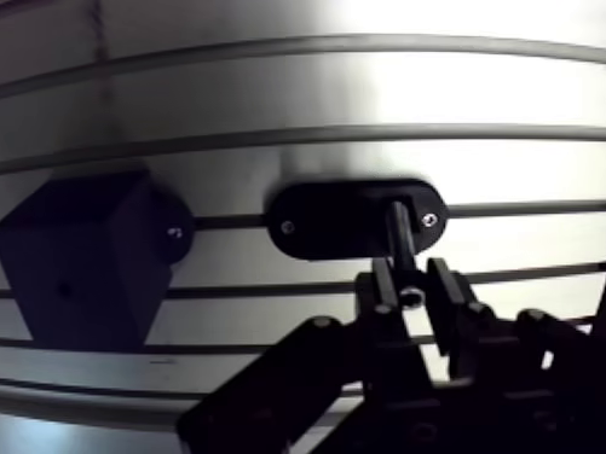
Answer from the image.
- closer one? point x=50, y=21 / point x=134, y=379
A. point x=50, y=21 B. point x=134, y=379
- A. point x=50, y=21
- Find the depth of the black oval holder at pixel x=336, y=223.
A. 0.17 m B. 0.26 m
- B. 0.26 m
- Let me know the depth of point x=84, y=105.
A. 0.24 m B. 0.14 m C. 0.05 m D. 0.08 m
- A. 0.24 m
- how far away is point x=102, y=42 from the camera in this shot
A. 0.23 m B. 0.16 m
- A. 0.23 m
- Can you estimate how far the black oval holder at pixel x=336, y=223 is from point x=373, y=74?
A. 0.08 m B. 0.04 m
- A. 0.08 m
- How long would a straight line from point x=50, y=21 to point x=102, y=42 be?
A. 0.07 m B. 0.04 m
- B. 0.04 m
